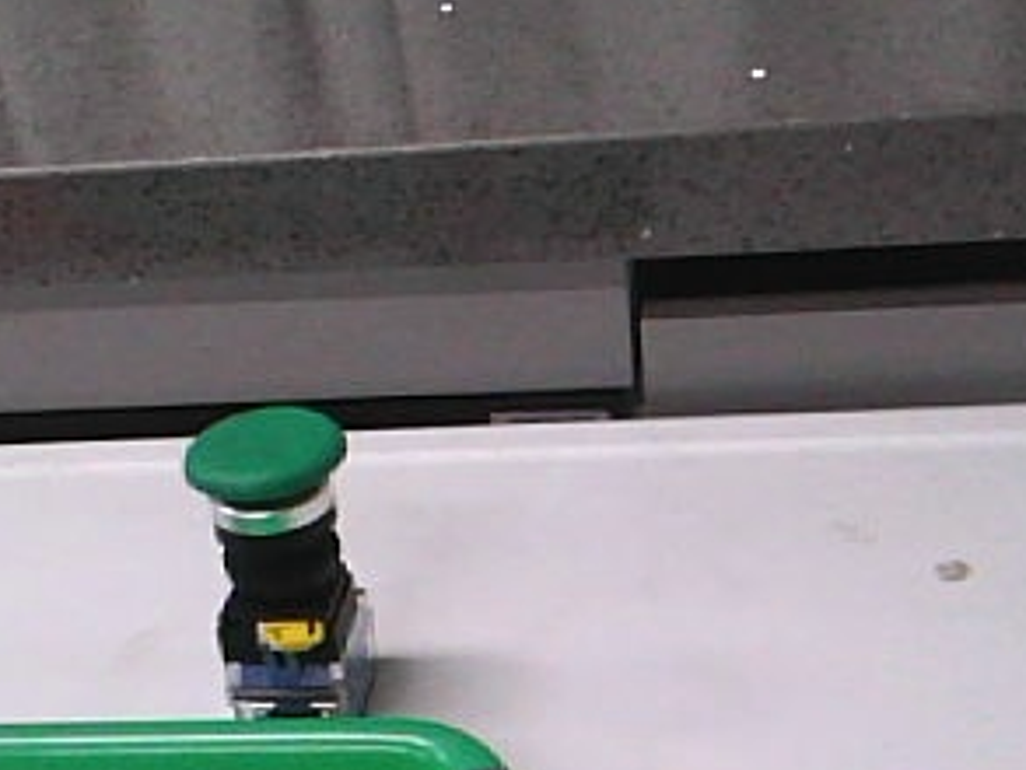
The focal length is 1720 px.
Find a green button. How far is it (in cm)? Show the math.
Pixel: (274, 453)
Endpoints: (187, 456), (341, 456)
Span in pixels = 341 - 187 = 154 px
Real span ~ 3.6 cm
Distance = focal length * real span / span in pixels = 1720 * 3.6 / 154 = 40.2 cm
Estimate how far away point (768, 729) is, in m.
0.411
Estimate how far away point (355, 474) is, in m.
0.546
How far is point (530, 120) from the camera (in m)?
0.530
